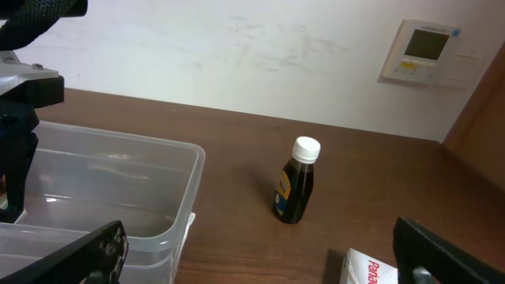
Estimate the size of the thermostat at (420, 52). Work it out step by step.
Real size ≈ 13.3 cm
Opposite edges: (416, 81), (426, 22)
Apparent size = √((426 - 416)² + (81 - 22)²) = 60 px
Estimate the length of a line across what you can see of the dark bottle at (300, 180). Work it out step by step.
Real size ≈ 3.9 cm
Opposite edges: (281, 175), (312, 184)
Apparent size = √((312 - 281)² + (184 - 175)²) = 32 px
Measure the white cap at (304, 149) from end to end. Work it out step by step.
Real size ≈ 2.9 cm
Opposite edges: (293, 146), (318, 154)
Apparent size = √((318 - 293)² + (154 - 146)²) = 26 px
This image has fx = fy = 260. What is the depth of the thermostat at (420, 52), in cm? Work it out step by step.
Distance from the camera = focal length × real size / apparent size = 260 × 13.3 / 60 = 57.6 cm
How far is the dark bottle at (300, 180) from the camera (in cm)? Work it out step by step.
Distance from the camera = focal length × real size / apparent size = 260 × 3.9 / 32 = 31.7 cm
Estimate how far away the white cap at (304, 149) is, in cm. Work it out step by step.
Distance from the camera = focal length × real size / apparent size = 260 × 2.9 / 26 = 29.0 cm
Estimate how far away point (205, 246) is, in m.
0.28
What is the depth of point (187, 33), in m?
0.55
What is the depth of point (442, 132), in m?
0.70
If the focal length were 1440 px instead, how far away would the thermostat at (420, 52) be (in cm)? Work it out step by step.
Distance from the camera = focal length × real size / apparent size = 1440 × 13.3 / 60 = 319.2 cm
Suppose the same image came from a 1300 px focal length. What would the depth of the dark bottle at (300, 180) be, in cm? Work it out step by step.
Distance from the camera = focal length × real size / apparent size = 1300 × 3.9 / 32 = 158.4 cm
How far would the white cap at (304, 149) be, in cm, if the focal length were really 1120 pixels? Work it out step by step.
Distance from the camera = focal length × real size / apparent size = 1120 × 2.9 / 26 = 124.9 cm
